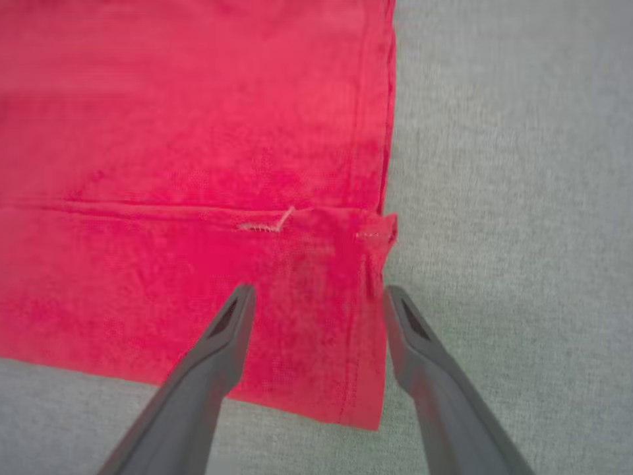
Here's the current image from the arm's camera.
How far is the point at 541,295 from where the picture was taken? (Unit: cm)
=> 16 centimeters
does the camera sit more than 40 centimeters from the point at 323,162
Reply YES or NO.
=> NO
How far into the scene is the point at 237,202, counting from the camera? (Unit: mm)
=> 174 millimeters
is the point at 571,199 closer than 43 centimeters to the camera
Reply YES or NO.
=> YES
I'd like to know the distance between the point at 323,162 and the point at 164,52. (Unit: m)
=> 0.12 meters
